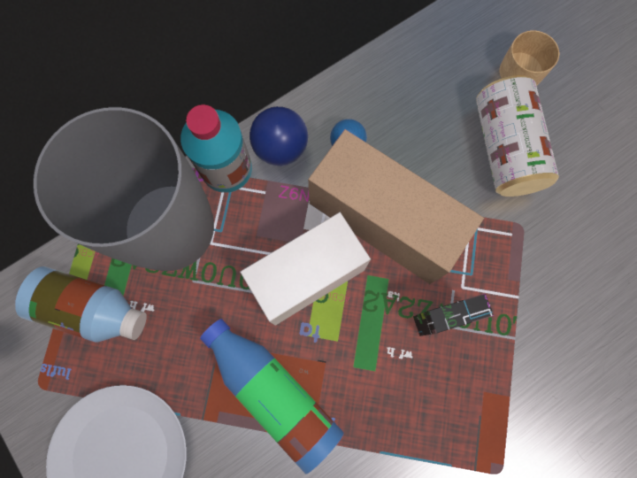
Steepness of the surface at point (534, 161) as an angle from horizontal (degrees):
3
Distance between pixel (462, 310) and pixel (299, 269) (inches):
6.4
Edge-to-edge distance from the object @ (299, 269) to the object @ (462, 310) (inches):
2.9
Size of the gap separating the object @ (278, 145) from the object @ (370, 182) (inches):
1.4
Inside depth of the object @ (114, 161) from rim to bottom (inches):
6.7
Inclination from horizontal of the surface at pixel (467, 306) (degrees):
0
